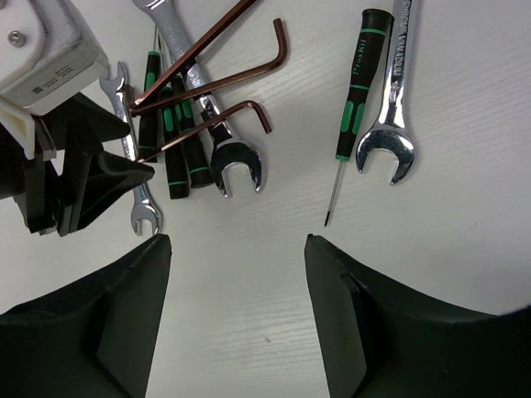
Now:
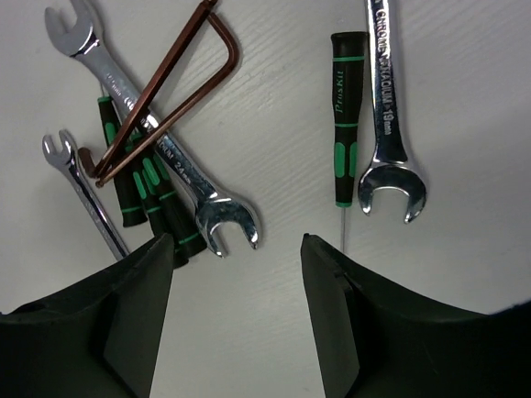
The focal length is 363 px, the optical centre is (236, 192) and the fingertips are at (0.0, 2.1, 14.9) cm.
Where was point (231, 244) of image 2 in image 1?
[237, 184]
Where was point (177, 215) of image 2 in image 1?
[192, 148]
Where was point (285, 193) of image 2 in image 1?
[294, 143]
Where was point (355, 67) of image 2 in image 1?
[376, 38]
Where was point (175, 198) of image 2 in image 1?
[194, 134]
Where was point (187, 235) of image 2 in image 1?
[198, 167]
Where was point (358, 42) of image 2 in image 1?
[383, 19]
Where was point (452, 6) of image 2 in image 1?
[465, 6]
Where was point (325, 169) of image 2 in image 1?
[333, 123]
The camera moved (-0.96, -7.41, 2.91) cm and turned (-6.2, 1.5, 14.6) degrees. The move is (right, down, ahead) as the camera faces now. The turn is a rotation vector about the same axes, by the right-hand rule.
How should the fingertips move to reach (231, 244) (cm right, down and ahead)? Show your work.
In image 1: (237, 184)
Lens distortion: small
With the camera's turn undone = (237, 184) rotated by (6.2, -1.5, -14.6) degrees = (220, 146)
Parallax in y = 146 − 244 = -98 px
Pixels from centre = 146 − 192 = -46 px
Depth = (focal length × move down − pixels from centre × move ahead) / parallax = (363 × (-7.41) − (-46) × 2.91) / (-98) = (-2689.83 − (-133.86)) / (-98) = -2555.97 / (-98) = 26.1 cm
Right of the camera = (x − centre x) × depth / focal length = (231 − 236) × 26.1 / 363 = -0.4 cm
Down from the camera = (y − centre y) × depth / focal length = (244 − 192) × 26.1 / 363 = 3.7 cm
From the fingertips = (right, down, depth) − fingertips = (-0.4, 3.7, 26.1) − (0.0, 2.1, 14.9) = (-0.4, 1.6, 11.2) cm
Would closing now pinch that exact spot? no
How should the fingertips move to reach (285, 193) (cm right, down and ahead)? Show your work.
In image 1: (294, 143)
Lens distortion: small
With the camera's turn undone = (294, 143) rotated by (6.2, -1.5, -14.6) degrees = (266, 91)
Parallax in y = 91 − 193 = -102 px
Pixels from centre = 91 − 192 = -101 px
Depth = (focal length × move down − pixels from centre × move ahead) / parallax = (363 × (-7.41) − (-101) × 2.91) / (-102) = (-2689.83 − (-293.91)) / (-102) = -2395.92 / (-102) = 23.5 cm
Right of the camera = (x − centre x) × depth / focal length = (285 − 236) × 23.5 / 363 = 3.2 cm
Down from the camera = (y − centre y) × depth / focal length = (193 − 192) × 23.5 / 363 = 0.1 cm
From the fingertips = (right, down, depth) − fingertips = (3.2, 0.1, 23.5) − (0.0, 2.1, 14.9) = (3.2, -2.0, 8.6) cm
Would closing now pinch that exact spot? no
